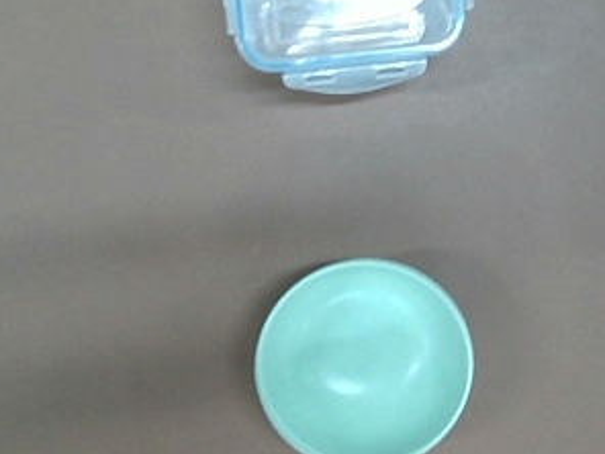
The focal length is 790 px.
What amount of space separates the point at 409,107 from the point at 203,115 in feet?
0.441

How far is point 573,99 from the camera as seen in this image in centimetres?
50.7

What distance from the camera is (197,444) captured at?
1.790 feet

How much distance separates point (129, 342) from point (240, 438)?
0.326ft

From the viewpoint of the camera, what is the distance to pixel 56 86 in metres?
0.520

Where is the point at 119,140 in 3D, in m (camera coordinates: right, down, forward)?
(-0.118, -0.056, 0.523)

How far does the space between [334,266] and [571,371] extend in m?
0.182

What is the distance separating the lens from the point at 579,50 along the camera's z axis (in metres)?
0.503

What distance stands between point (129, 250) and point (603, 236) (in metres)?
0.315

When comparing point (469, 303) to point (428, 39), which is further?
point (469, 303)

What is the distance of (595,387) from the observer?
528mm

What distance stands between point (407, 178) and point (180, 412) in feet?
0.722

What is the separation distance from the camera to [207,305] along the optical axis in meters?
0.535

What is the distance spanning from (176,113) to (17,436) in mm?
246

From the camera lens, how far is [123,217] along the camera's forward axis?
52.9cm

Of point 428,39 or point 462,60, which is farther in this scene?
point 462,60

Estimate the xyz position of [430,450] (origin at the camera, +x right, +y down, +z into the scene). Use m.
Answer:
(0.088, 0.154, 0.539)

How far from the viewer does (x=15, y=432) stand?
0.550 meters

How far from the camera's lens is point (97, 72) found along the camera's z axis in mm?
518

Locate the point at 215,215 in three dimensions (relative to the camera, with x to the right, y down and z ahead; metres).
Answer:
(-0.057, -0.007, 0.527)
